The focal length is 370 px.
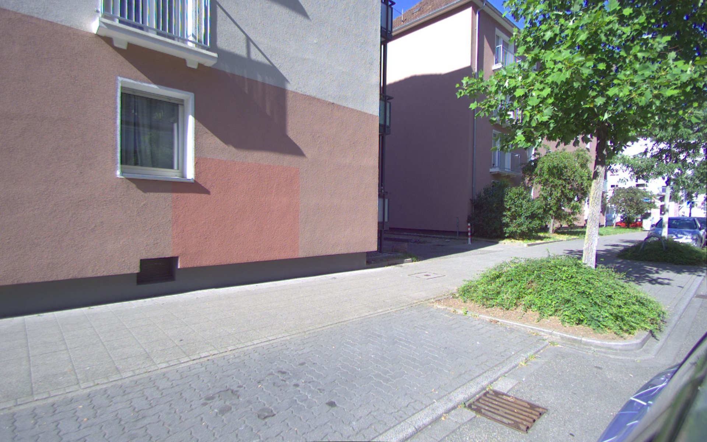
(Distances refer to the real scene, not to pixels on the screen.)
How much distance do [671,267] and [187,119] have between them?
13019mm

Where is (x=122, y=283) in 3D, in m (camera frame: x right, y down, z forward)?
(-3.45, 0.97, 5.55)

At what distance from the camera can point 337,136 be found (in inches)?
323

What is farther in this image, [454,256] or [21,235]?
[454,256]

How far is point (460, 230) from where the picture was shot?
19.6 metres

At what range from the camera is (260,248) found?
6.94 meters

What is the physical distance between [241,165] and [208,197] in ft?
2.75

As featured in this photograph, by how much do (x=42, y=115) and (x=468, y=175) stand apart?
1757 cm

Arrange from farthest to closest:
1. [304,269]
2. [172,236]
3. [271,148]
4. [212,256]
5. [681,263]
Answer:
1. [681,263]
2. [304,269]
3. [271,148]
4. [212,256]
5. [172,236]

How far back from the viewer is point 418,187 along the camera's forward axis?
21.4 m

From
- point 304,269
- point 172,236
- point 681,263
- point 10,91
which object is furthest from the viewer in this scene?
point 681,263

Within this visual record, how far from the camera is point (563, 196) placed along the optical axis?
69.9ft

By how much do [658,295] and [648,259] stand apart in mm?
6694

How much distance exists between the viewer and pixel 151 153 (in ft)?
20.3

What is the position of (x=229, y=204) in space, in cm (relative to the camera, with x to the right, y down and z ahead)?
(-212, -20, 651)

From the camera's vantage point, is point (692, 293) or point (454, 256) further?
point (454, 256)

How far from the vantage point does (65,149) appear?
493 cm

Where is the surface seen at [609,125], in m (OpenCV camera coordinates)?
(4.33, -1.45, 6.06)

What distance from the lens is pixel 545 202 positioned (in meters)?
22.0

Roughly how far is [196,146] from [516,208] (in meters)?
15.5

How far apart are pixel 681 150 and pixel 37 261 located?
18.2 m

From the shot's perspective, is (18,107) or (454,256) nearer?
(18,107)

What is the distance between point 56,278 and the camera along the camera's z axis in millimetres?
4887
